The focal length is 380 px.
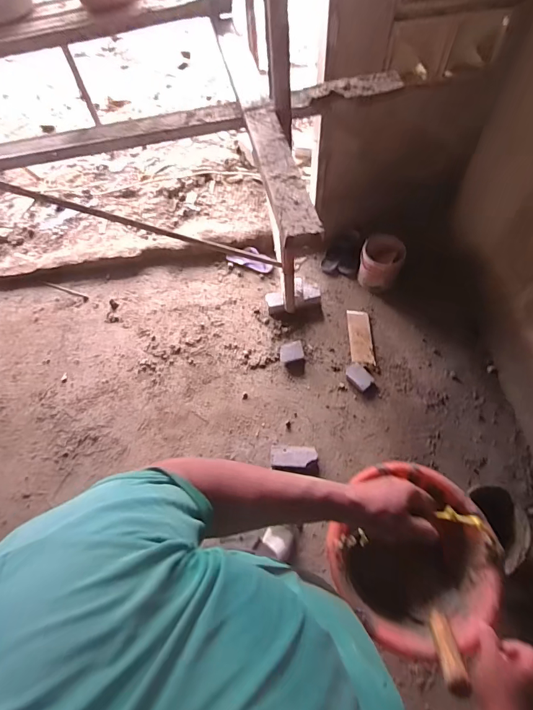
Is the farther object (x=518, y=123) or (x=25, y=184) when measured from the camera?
(x=25, y=184)

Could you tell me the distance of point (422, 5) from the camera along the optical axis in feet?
3.793

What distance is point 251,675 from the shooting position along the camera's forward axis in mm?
207

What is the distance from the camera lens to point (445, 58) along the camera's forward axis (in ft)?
4.190

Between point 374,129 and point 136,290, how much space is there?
1.372 metres

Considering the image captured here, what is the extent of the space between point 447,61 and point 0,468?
2.227 meters

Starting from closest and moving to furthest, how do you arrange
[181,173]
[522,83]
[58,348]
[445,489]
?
[445,489] → [522,83] → [58,348] → [181,173]

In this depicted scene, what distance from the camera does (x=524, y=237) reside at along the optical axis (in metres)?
1.348

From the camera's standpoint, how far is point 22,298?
1.941 metres

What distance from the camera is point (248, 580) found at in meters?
0.272

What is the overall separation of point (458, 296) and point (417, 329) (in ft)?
0.998

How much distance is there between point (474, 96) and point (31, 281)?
7.159 feet

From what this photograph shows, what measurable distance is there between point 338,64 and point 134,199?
1.352m

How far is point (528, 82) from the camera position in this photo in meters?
1.232

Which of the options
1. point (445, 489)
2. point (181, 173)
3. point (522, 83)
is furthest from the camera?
point (181, 173)

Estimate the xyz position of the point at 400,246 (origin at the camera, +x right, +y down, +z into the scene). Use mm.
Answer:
(579, -469, 1647)

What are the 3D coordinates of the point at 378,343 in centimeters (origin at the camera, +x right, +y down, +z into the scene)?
(49.1, -5.0, 166.6)

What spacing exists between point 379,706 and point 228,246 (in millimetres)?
1822

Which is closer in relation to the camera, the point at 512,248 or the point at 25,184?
the point at 512,248

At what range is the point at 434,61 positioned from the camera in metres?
1.286

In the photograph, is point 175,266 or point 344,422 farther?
point 175,266

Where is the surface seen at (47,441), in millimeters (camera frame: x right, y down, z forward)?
(-915, 361, 1595)

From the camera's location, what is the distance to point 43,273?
1.968 meters
